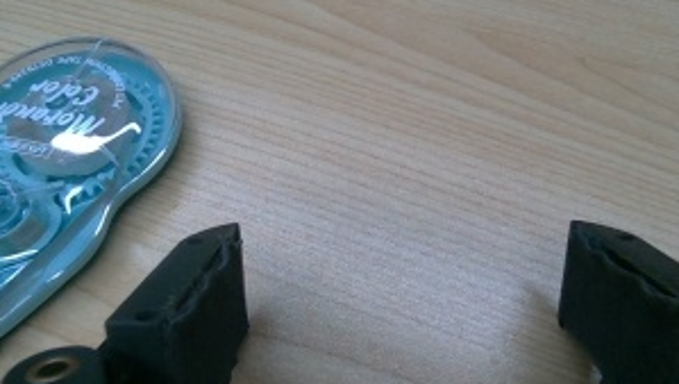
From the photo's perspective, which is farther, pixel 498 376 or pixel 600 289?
pixel 498 376

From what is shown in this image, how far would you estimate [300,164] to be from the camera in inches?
5.18

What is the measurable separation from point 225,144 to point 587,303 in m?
0.097

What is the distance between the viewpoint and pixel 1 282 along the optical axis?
104 millimetres

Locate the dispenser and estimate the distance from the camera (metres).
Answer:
(28,194), 0.114 metres

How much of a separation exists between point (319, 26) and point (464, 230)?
83mm

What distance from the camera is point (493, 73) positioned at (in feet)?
0.485

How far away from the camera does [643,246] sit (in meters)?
0.076

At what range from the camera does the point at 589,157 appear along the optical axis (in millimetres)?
131

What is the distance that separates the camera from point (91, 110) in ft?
0.408

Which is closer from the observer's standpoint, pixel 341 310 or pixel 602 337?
pixel 602 337

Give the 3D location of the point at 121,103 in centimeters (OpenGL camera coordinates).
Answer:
(-5.5, 2.2, -12.8)

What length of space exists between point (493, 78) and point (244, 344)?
10.3 cm

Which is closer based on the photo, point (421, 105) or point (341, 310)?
point (341, 310)

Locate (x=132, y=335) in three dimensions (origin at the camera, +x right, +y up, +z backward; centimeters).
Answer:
(-2.6, -1.8, -6.3)

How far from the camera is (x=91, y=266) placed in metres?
0.117

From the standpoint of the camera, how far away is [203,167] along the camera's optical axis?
13.2 cm

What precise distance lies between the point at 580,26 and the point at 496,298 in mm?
101
